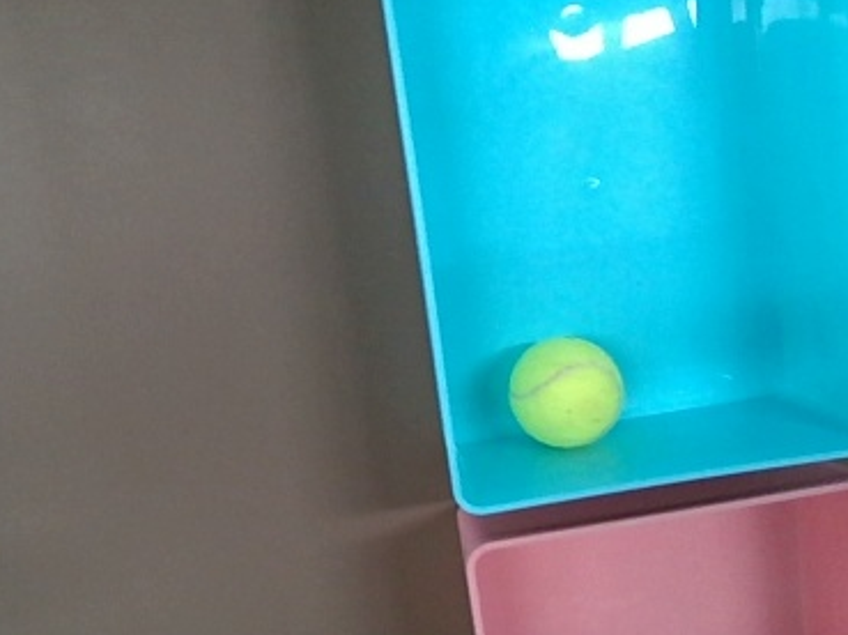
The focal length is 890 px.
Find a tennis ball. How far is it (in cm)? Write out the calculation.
Location: (564, 380)
Edge pixels: (509, 393), (623, 393)
Apparent size = 623 - 509 = 114 px
Real size ≈ 6.6 cm
Depth = focal length * real size / apparent size = 890 * 6.6 / 114 = 51.5 cm
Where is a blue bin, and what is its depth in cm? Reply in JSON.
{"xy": [635, 37], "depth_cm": 53.6}
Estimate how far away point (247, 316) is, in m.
0.562
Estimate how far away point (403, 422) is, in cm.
57.3
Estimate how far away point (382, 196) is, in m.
0.550
